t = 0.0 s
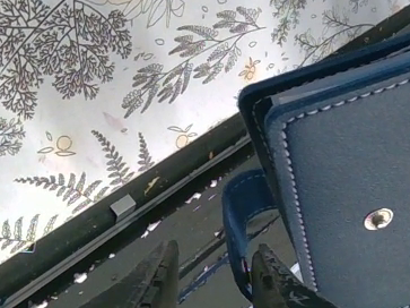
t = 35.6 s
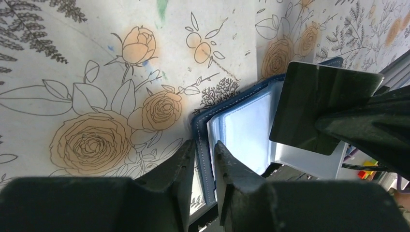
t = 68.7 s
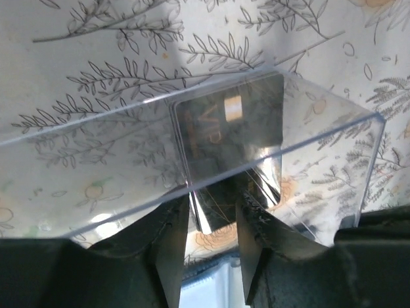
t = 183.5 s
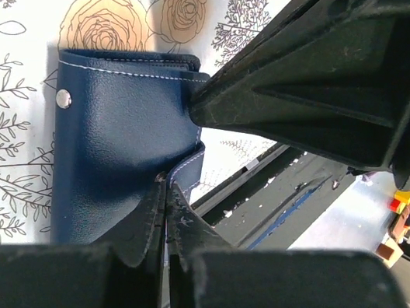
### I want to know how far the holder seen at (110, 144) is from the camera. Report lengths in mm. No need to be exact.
129 mm

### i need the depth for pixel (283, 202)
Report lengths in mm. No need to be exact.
319 mm

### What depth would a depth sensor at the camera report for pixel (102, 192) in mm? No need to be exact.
134 mm

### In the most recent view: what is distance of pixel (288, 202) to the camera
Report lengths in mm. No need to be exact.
328 mm

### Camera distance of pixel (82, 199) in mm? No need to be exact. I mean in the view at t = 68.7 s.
137 mm

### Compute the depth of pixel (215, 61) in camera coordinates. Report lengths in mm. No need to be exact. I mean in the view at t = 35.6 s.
134 mm

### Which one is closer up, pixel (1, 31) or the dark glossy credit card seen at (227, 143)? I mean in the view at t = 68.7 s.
Pixel (1, 31)

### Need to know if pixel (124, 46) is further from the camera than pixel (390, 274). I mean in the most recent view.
Yep

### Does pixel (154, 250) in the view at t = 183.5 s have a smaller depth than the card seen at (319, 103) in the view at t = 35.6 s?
Yep

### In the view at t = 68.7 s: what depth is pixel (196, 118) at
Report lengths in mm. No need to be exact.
130 mm

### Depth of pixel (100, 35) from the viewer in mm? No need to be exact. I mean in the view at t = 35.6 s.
91 mm

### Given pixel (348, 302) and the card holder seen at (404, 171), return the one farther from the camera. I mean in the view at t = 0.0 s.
Pixel (348, 302)

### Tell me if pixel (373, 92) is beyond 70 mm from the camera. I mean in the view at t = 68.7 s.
Yep

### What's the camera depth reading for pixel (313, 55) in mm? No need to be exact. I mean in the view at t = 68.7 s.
143 mm

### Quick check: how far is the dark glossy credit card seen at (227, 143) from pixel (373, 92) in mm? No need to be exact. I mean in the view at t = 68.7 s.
109 mm

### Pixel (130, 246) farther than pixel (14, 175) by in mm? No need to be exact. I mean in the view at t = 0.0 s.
55 mm

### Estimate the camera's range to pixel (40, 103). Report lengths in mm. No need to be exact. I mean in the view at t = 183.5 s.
117 mm

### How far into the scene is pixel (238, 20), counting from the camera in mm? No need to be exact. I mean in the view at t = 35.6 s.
132 mm

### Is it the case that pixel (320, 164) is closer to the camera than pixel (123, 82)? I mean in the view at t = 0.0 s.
Yep

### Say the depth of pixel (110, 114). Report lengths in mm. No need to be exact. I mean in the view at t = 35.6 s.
109 mm

